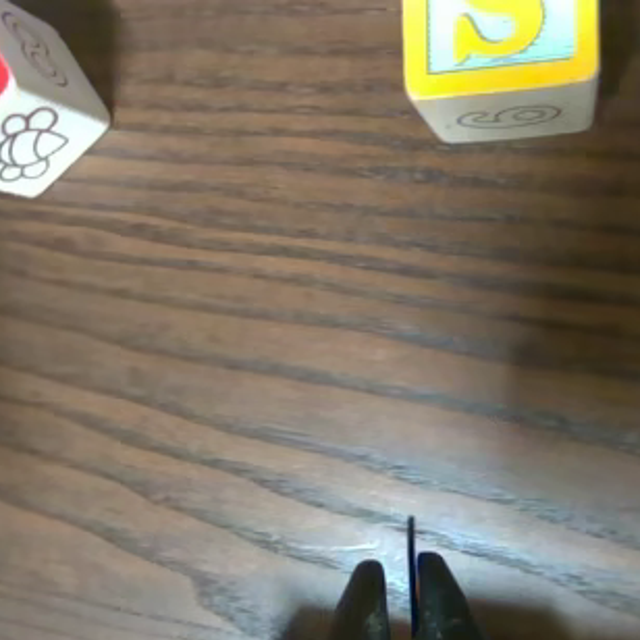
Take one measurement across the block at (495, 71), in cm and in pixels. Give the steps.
Physical span ≈ 3.0 cm
Edge pixels: (406, 71), (597, 71)
Span in pixels = 597 − 406 = 191 px
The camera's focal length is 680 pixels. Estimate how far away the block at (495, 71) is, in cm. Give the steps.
Distance from the camera = focal length × physical span ÷ span in pixels = 680 × 3.0 ÷ 191 = 10.7 cm
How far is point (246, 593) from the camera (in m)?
0.158
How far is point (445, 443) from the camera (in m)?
0.142
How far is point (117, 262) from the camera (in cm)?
16.1
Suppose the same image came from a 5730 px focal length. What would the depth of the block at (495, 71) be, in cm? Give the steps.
Distance from the camera = focal length × physical span ÷ span in pixels = 5730 × 3.0 ÷ 191 = 90.0 cm
